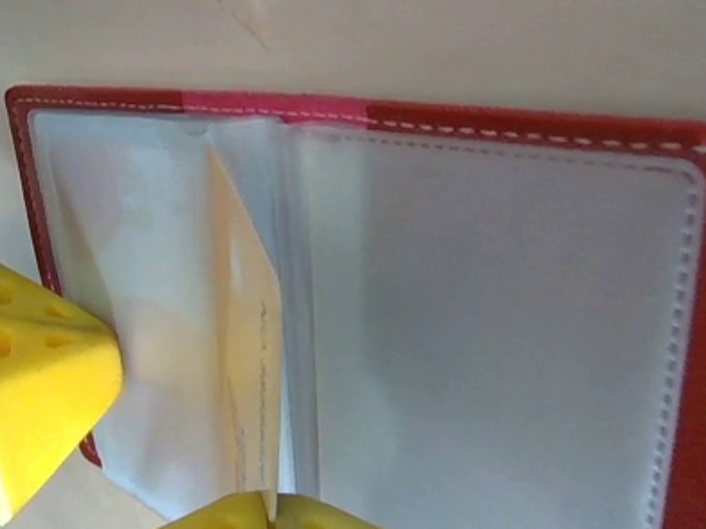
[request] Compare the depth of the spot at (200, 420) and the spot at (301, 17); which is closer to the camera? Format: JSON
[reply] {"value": "spot at (301, 17)"}
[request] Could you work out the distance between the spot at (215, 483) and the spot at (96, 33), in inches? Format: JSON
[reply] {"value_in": 3.8}
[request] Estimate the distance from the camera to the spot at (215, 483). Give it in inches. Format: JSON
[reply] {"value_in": 5.9}
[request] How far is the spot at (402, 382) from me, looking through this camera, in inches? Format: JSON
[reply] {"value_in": 4.5}
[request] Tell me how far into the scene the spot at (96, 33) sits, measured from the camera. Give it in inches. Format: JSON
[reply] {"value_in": 5.5}
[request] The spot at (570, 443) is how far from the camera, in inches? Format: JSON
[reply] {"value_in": 3.9}
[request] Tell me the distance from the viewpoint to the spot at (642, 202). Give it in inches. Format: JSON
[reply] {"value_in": 3.4}
